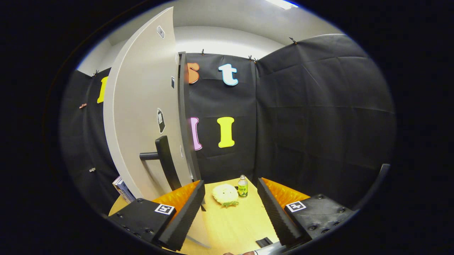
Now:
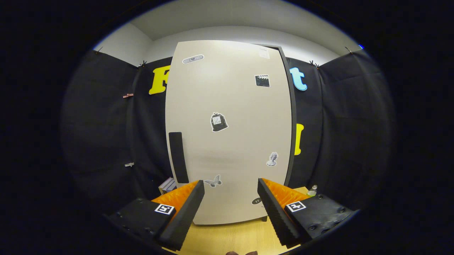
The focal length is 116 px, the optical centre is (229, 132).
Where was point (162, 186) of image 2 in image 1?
[115, 185]
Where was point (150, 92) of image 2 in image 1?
[98, 101]
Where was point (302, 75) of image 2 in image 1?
[234, 70]
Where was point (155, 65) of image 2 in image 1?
[103, 74]
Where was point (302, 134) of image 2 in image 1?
[232, 126]
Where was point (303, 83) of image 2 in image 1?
[234, 78]
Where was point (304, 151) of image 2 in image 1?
[238, 142]
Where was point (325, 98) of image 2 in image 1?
[258, 90]
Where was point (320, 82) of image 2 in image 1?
[255, 75]
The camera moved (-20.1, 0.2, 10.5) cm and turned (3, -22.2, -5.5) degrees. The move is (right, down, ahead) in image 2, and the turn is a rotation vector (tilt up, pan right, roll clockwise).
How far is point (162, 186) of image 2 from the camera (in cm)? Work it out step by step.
In image 1: (115, 185)
Lens distortion: too large to triangulate
Estimated depth: about 44.4 cm
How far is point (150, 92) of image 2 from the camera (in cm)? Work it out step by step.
In image 1: (98, 101)
Lens distortion: too large to triangulate
Estimated depth: about 69.4 cm
